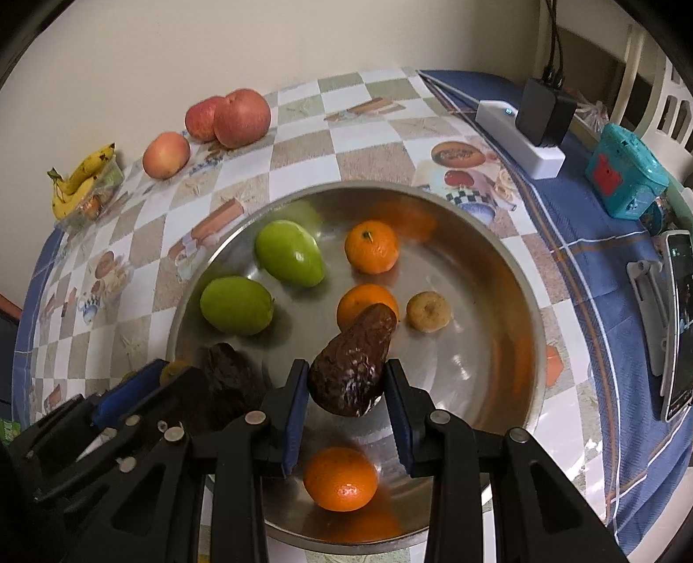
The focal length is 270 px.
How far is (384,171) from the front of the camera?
8.67 inches

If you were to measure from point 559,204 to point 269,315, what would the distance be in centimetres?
25.9

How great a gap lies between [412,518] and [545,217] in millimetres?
239

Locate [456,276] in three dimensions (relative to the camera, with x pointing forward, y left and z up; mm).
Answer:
(170, -74, 4)

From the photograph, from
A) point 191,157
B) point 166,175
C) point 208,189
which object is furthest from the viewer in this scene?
point 191,157

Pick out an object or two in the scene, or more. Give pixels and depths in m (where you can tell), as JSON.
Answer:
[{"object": "small pale fruit", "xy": [429, 311], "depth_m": 0.147}, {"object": "teal box", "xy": [625, 176]}, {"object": "white power strip", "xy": [517, 137], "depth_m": 0.204}, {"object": "dark avocado", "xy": [233, 378], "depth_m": 0.138}, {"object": "steel bowl", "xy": [499, 277], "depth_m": 0.145}, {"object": "phone", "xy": [680, 321]}]

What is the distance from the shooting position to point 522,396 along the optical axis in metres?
0.112

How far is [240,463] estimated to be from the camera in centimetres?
5.5

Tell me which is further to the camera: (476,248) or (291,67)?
(291,67)

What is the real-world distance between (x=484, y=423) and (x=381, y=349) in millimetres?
84

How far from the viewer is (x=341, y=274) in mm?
190

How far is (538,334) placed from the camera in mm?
118

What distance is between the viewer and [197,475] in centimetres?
5.7

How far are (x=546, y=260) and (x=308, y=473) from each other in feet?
0.707

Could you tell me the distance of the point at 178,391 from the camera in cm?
9.7

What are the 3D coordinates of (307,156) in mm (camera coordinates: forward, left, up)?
(245, 38, 124)

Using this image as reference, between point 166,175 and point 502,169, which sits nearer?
point 502,169

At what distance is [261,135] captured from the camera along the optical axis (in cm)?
28.8
